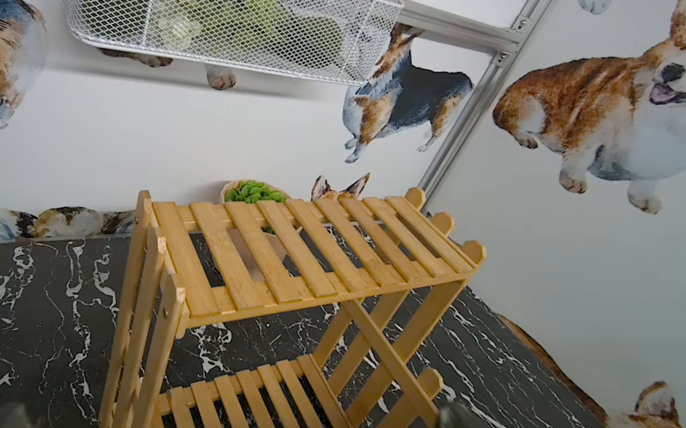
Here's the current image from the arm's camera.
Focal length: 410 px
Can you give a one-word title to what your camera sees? Rack
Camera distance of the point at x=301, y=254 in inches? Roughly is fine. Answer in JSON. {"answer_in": 12}
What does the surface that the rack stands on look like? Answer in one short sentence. It's a black surface with white, marble-like veins.
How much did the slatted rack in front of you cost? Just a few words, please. Can't tell from the photo.
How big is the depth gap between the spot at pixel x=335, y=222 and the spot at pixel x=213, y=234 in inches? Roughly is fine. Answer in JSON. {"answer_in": 3}
